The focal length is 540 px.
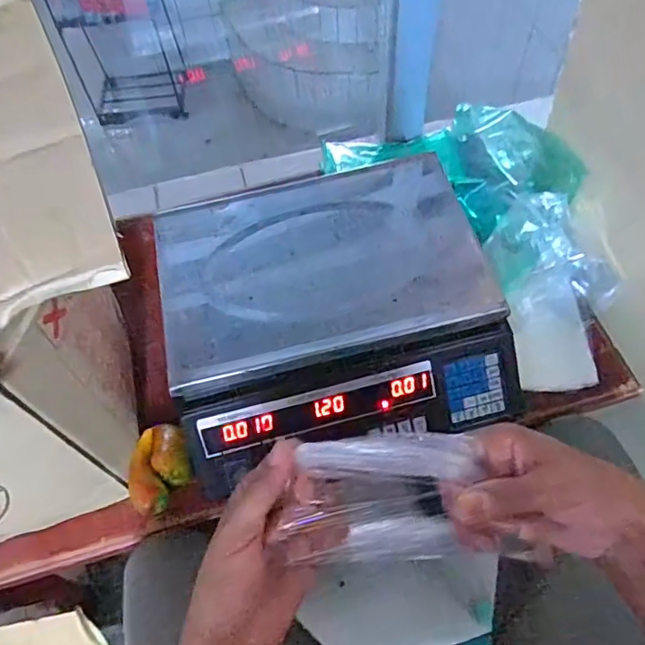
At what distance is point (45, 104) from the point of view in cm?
38.5

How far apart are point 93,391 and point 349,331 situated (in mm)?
241

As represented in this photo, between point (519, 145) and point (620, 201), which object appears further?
point (519, 145)

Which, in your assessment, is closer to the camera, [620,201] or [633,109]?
[633,109]

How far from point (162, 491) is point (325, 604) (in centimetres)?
19.7

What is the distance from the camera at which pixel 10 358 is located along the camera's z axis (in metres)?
0.36

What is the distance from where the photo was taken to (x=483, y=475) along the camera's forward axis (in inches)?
12.68

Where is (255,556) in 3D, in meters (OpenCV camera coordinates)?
(-0.039, 0.136, 0.312)

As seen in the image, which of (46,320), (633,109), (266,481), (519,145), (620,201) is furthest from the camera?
(519,145)

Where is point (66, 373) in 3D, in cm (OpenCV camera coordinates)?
(-20.6, 4.1, 43.1)

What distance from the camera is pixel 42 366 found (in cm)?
39.9

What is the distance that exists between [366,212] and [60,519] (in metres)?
0.44

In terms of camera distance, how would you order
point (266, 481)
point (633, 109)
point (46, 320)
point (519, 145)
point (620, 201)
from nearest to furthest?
point (266, 481), point (46, 320), point (633, 109), point (620, 201), point (519, 145)

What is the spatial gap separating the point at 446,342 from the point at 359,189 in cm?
19.8

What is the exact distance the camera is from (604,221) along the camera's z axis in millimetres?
562

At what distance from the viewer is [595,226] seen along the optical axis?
583 mm

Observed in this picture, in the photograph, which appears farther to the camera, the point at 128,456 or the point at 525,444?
the point at 128,456

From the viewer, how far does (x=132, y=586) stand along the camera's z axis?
0.50m

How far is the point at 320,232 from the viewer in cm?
58.6

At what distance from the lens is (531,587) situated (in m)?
0.48

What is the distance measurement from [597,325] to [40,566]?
2.159ft

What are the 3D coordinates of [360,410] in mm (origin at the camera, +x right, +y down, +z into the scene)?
(38, 88, 541)

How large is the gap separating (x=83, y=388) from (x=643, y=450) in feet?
1.95
